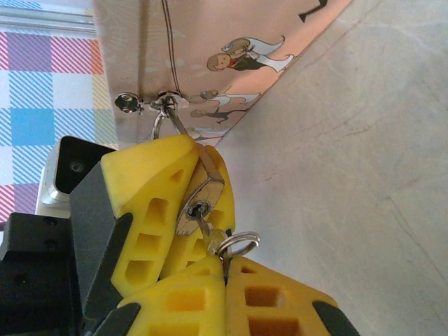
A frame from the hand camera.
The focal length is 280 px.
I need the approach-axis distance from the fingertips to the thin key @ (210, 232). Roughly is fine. Approximately 2 centimeters.
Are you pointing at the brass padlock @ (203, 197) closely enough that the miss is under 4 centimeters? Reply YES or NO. YES.
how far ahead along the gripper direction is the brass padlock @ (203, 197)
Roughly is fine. Approximately 2 centimeters.
